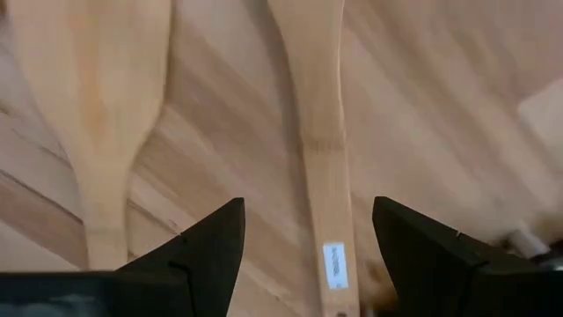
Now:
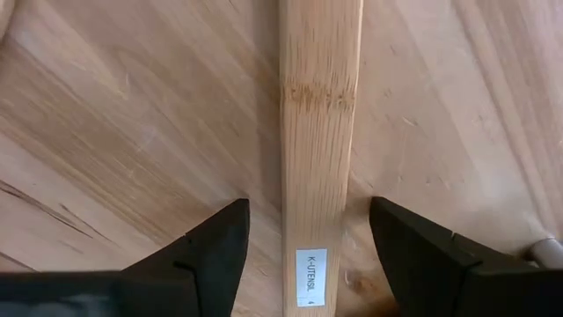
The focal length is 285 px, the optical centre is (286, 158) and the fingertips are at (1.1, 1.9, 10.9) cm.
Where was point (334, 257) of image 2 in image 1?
[350, 250]
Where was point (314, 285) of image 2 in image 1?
[338, 272]
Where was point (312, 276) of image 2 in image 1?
[336, 265]
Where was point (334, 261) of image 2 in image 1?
[351, 252]
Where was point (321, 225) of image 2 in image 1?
[337, 225]
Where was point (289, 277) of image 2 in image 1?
[320, 266]
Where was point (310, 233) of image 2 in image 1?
[330, 231]
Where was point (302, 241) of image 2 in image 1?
[326, 237]
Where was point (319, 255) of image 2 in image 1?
[339, 248]
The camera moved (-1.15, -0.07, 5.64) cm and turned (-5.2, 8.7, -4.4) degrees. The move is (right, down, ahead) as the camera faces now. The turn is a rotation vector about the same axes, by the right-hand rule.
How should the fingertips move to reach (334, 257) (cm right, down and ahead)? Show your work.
Same point in image 1: (350, 250)
Lens distortion: small
With the camera's turn undone = (350, 250) rotated by (5.2, -8.7, 4.4) degrees = (299, 223)
Parallax in x = 299 - 334 = -35 px
Pixels from centre = 299 - 286 = 13 px
Depth = (focal length · move right - pixels from centre · move ahead) / parallax = (285 · (-1.15) - 13 · 5.64) / (-35) = (-327.75 - 73.32) / (-35) = -401.07 / (-35) = 11.5 cm
Right of the camera = (x - centre x) · depth / focal length = (334 - 286) · 11.5 / 285 = 1.9 cm
Down from the camera = (y - centre y) · depth / focal length = (257 - 158) · 11.5 / 285 = 4.0 cm
From the fingertips = (right, down, depth) - fingertips = (1.9, 4.0, 11.5) - (1.1, 1.9, 10.9) = (0.8, 2.1, 0.6) cm
Between the fingers? no
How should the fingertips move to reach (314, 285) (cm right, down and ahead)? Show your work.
Same point in image 1: (338, 272)
Lens distortion: small
With the camera's turn undone = (338, 272) rotated by (5.2, -8.7, 4.4) degrees = (286, 243)
Parallax in y = 243 - 285 = -42 px
Pixels from centre = 243 - 158 = 85 px
Depth = (focal length · move down - pixels from centre · move ahead) / parallax = (285 · (-0.07) - 85 · 5.64) / (-42) = (-19.95 - 479.4) / (-42) = -499.35 / (-42) = 11.9 cm
Right of the camera = (x - centre x) · depth / focal length = (314 - 286) · 11.9 / 285 = 1.2 cm
Down from the camera = (y - centre y) · depth / focal length = (285 - 158) · 11.9 / 285 = 5.3 cm
From the fingertips = (right, down, depth) - fingertips = (1.2, 5.3, 11.9) - (1.1, 1.9, 10.9) = (0.1, 3.4, 1.0) cm
Between the fingers? no
